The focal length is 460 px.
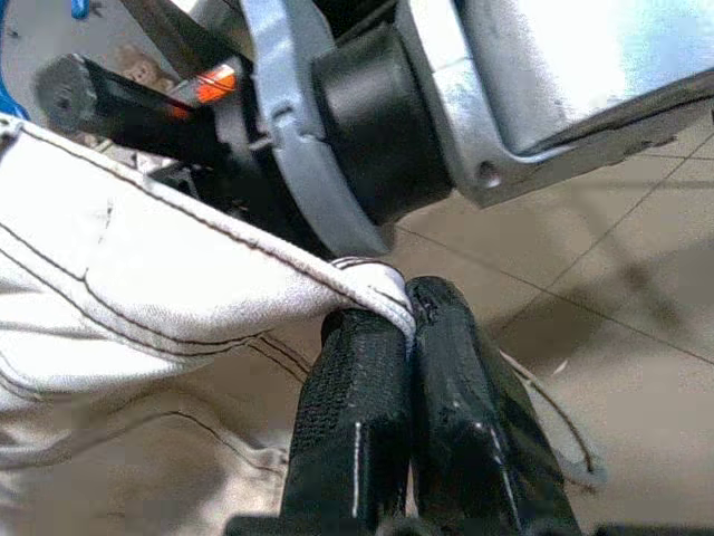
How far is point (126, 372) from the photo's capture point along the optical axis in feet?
0.293

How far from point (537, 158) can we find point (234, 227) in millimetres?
71

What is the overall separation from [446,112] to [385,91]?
0.058 feet

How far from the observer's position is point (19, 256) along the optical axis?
92mm

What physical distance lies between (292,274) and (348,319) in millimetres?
12

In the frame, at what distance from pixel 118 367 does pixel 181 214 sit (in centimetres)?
3.5

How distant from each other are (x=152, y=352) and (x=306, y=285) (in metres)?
0.036

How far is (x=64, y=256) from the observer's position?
9.1cm

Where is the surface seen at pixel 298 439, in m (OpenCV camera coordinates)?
(-0.008, 0.023, 0.062)

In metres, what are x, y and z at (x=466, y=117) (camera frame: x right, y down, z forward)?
(0.025, -0.035, 0.103)

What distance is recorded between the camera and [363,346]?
0.068 m

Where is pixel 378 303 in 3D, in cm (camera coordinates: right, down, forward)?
(0.3, 0.5, 7.4)

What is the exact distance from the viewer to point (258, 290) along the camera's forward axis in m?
0.075

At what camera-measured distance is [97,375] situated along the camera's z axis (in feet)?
0.302

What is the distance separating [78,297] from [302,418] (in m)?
0.056

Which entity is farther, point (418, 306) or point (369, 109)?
point (369, 109)

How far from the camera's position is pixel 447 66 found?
0.101 meters

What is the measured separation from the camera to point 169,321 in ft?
0.273

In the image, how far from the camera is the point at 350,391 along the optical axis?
6.2cm
